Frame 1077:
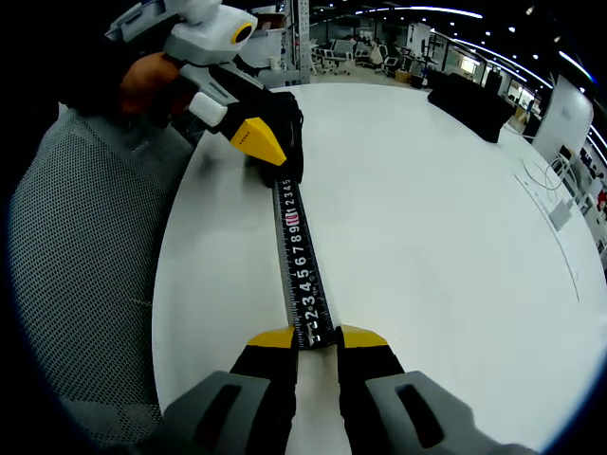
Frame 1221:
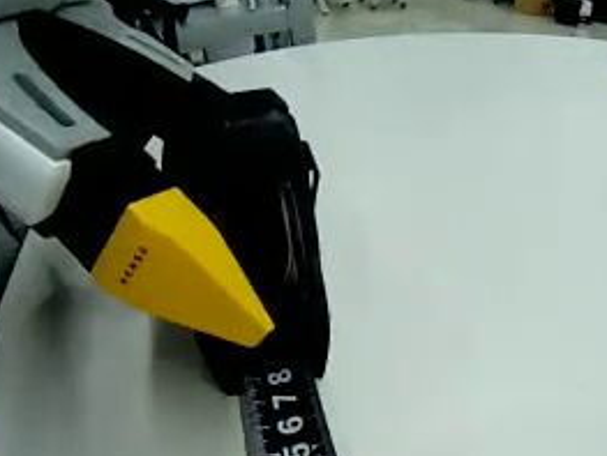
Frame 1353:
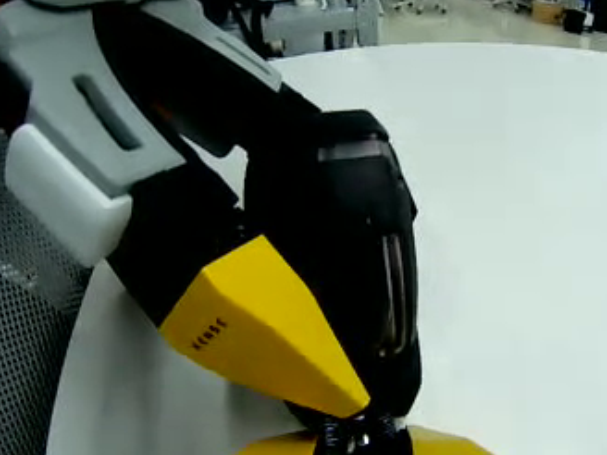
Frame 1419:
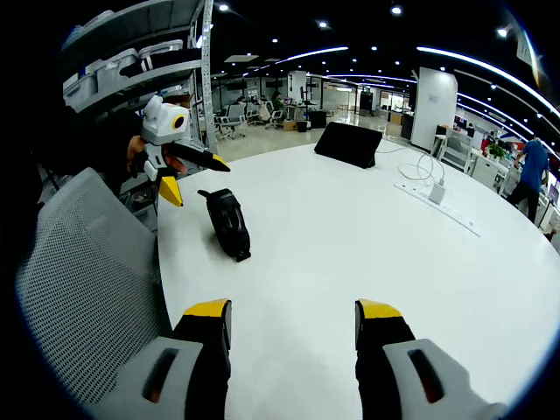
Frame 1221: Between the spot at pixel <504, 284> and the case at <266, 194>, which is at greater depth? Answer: It would be the spot at pixel <504, 284>.
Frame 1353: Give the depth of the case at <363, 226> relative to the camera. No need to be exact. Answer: It's 92 mm away.
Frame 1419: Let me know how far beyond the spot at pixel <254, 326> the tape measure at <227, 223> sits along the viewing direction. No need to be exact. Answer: It's 71 mm farther away.
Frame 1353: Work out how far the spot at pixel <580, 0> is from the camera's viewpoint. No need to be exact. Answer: 3248 mm or so.
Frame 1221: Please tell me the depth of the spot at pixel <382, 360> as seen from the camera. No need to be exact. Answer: I'd say 167 mm.
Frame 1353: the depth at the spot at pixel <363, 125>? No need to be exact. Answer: The depth is 105 mm.
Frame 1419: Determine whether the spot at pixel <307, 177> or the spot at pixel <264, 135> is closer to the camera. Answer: The spot at pixel <307, 177>.
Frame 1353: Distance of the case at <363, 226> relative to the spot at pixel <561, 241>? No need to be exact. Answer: It's about 140 mm.
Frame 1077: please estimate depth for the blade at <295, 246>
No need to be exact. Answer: It's about 150 mm away.
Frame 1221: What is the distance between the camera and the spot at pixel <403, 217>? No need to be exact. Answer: Depth: 237 mm.
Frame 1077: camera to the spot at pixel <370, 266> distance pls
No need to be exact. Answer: 151 mm, roughly.
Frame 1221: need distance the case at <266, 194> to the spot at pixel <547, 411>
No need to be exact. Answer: Estimated: 116 mm.
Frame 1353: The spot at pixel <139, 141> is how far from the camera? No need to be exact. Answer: 81 mm, roughly.
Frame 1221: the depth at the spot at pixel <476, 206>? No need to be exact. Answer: 240 mm or so.
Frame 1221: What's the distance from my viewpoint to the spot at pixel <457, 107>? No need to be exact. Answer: Its depth is about 345 mm.
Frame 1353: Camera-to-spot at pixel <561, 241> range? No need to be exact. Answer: I'd estimate 169 mm.
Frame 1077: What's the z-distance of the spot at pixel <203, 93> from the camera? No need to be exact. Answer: Roughly 117 mm.
